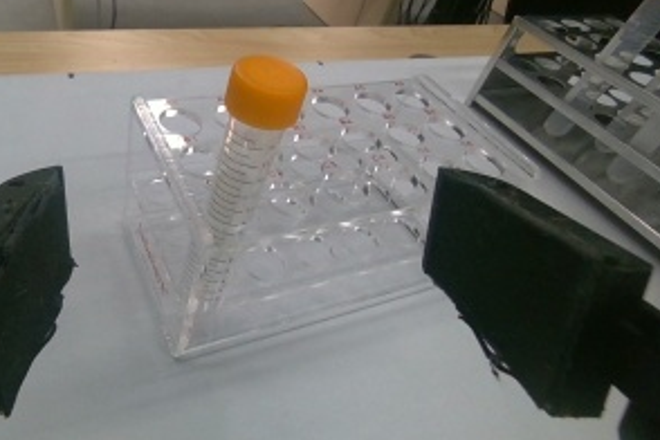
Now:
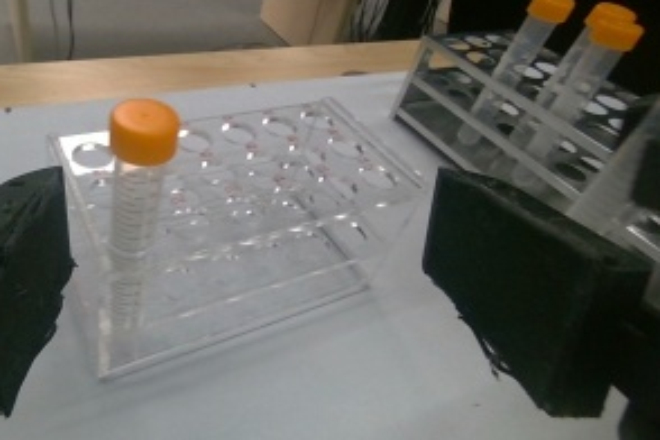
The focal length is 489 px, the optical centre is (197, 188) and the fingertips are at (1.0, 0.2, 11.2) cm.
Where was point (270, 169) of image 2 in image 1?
[367, 147]
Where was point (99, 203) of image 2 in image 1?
[193, 171]
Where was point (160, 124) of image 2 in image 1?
[288, 83]
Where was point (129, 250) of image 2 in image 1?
[229, 223]
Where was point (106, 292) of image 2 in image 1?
[198, 268]
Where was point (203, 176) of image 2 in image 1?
[297, 150]
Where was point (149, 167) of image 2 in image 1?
[270, 131]
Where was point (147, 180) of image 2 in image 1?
[263, 147]
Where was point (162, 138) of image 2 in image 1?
[290, 98]
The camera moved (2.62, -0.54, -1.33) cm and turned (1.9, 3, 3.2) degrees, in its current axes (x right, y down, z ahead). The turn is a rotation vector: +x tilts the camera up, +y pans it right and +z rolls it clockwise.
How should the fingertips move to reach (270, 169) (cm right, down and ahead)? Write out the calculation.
Same point in image 1: (367, 147)
Lens distortion: small
Without the rotation = (367, 147) rotated by (-1.9, -3, -3.2) degrees = (336, 155)
Parallax in x = 336 - 270 = 66 px
Pixels from centre = 336 - 197 = 139 px
Depth = (focal length · move right - pixels from centre · move ahead) / parallax = (489 · 2.62 - 139 · (-1.33)) / 66 = (1281.18 - (-184.87)) / 66 = 1466.05 / 66 = 22.2 cm
Right of the camera = (x - centre x) · depth / focal length = (270 - 197) · 22.2 / 489 = 3.3 cm
Down from the camera = (y - centre y) · depth / focal length = (169 - 188) · 22.2 / 489 = -0.9 cm
Offset = (right, down, depth) - fingertips = (3.3, -0.9, 22.2) - (1.0, 0.2, 11.2) = (2.3, -1.1, 11.0) cm
Would closing now pinch that exact spot? no
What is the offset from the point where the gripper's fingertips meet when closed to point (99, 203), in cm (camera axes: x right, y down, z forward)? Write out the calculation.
Same point in image 1: (193, 171)
Lens distortion: small
Without the rotation = (193, 171) rotated by (-1.9, -3, -3.2) degrees = (167, 188)
Parallax in x = 167 - 99 = 68 px
Pixels from centre = 167 - 197 = -30 px
Depth = (focal length · move right - pixels from centre · move ahead) / parallax = (489 · 2.62 - (-30) · (-1.33)) / 68 = (1281.18 - 39.9) / 68 = 1241.28 / 68 = 18.3 cm
Right of the camera = (x - centre x) · depth / focal length = (99 - 197) · 18.3 / 489 = -3.7 cm
Down from the camera = (y - centre y) · depth / focal length = (203 - 188) · 18.3 / 489 = 0.6 cm
Offset = (right, down, depth) - fingertips = (-3.7, 0.6, 18.3) - (1.0, 0.2, 11.2) = (-4.7, 0.4, 7.1) cm
Would closing now pinch that exact spot? no
